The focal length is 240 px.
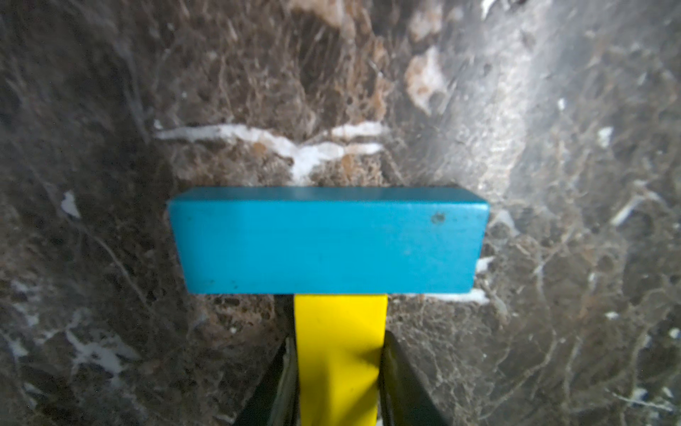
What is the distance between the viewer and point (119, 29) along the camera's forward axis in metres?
0.065

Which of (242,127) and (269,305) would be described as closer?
(242,127)

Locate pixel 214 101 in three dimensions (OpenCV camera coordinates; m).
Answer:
(-0.036, -0.029, 0.071)

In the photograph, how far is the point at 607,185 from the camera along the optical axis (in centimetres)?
7.9

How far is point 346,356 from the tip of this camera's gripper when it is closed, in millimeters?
13

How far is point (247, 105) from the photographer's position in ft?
0.234

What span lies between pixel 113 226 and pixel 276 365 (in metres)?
0.072

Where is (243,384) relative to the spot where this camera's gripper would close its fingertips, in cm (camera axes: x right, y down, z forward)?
(-4.1, 2.5, 1.3)

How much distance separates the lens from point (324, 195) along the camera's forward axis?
70mm

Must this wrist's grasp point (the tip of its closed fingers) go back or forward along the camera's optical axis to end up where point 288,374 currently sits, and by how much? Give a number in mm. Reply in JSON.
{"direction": "back", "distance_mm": 21}

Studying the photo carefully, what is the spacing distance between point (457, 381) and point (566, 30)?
127 mm

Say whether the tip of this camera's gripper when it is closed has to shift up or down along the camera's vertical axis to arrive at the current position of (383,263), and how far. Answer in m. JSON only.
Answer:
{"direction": "up", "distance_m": 0.035}

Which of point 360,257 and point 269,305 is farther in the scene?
point 269,305

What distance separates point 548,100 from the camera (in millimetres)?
71

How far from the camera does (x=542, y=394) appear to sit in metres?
0.111

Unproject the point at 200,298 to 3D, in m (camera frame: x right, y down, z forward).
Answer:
(-0.052, 0.034, 0.093)

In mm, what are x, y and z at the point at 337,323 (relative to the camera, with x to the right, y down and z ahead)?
(1, 36, 80)

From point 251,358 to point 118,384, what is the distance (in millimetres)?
64

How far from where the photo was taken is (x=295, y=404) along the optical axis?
83mm

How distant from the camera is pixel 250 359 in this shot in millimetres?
103

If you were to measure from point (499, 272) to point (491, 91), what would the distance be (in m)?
0.061

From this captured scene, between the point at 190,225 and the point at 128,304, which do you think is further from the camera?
the point at 128,304

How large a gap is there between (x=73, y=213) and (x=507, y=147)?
5.75 inches

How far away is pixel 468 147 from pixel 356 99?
0.038 m

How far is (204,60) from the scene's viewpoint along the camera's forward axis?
6.8 cm
